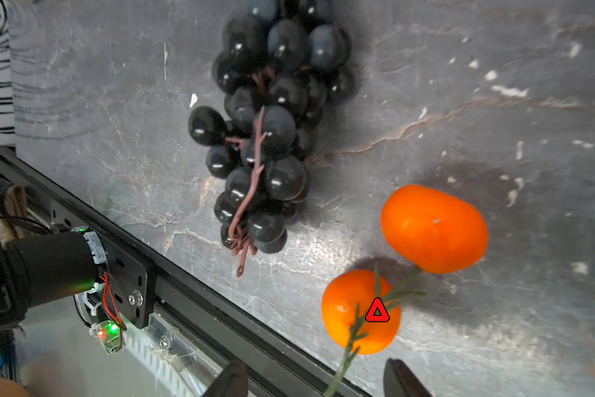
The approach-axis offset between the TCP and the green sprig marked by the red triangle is one inch.
